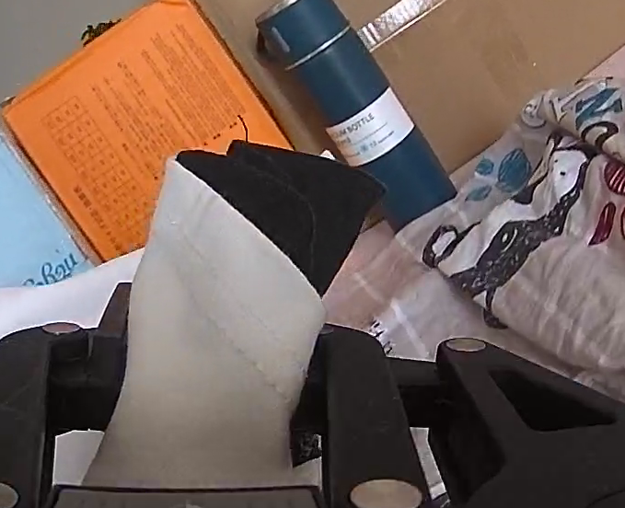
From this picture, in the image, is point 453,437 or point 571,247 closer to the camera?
point 453,437

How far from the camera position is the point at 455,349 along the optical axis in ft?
0.321

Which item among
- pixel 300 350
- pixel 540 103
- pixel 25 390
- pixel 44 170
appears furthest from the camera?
pixel 44 170

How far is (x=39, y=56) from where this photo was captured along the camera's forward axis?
12.059ft

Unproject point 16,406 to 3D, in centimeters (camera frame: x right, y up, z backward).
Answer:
(-3.3, -1.9, -7.3)

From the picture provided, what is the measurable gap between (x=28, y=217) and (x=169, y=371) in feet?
1.562

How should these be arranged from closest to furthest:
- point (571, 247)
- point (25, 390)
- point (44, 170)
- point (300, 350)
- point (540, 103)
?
point (25, 390), point (300, 350), point (571, 247), point (540, 103), point (44, 170)

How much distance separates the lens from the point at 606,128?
38.3cm

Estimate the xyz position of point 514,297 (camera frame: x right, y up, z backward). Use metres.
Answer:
(0.110, -0.026, -0.364)

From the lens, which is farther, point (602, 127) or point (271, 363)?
point (602, 127)

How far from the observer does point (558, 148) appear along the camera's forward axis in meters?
0.423

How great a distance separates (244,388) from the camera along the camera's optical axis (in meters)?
0.095

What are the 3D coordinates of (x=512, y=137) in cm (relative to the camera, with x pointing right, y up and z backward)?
(16.3, 8.8, -53.4)

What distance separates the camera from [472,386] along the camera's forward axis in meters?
0.086

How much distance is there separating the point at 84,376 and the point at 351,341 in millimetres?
38

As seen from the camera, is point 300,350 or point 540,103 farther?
point 540,103

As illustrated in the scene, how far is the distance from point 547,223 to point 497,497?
14.00 inches

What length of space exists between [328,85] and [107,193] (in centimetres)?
21.8

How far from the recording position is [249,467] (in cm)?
9.4

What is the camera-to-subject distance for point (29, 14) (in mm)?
3614

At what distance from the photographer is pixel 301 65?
1.703ft

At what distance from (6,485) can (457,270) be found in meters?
0.393
